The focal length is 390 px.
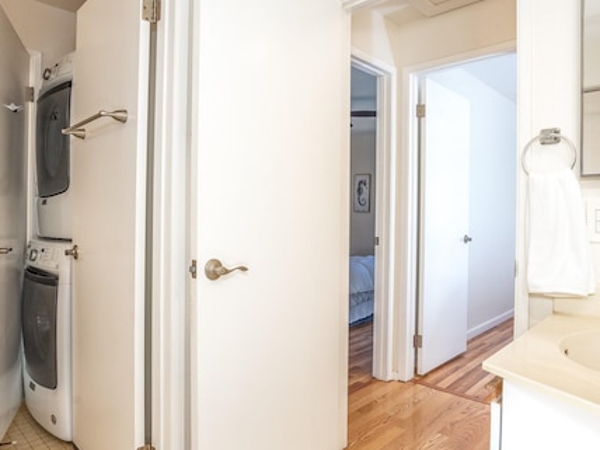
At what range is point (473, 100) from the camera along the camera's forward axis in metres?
3.45

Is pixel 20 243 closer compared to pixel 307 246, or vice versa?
pixel 307 246

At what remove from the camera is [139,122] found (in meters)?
1.29

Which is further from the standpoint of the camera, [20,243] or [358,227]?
[358,227]

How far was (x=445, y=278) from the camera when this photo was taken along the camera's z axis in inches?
113

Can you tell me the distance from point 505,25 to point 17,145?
2.78 meters

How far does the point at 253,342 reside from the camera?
1.38m

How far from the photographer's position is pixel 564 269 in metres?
1.13

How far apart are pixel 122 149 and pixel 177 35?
43 centimetres

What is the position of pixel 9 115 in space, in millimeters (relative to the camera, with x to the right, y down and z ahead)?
(-1429, -540, 1956)

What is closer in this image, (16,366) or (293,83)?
(293,83)

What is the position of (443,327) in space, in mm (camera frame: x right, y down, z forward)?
(1058, 749, 2889)

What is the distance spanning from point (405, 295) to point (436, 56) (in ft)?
5.13

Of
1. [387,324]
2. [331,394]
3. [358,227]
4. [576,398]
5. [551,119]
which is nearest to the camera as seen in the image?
[576,398]

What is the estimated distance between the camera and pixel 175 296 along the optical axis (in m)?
1.31

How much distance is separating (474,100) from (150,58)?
3.01 meters

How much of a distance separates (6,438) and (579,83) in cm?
282

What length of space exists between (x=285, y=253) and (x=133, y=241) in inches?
20.7

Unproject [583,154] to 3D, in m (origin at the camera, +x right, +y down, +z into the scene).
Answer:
(0.84, -0.21, 1.14)

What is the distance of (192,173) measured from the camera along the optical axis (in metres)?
1.23

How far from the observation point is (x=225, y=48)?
126 centimetres

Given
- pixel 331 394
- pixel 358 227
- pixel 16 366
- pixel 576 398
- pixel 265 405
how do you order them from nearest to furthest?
1. pixel 576 398
2. pixel 265 405
3. pixel 331 394
4. pixel 16 366
5. pixel 358 227

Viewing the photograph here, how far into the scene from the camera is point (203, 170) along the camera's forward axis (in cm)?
122
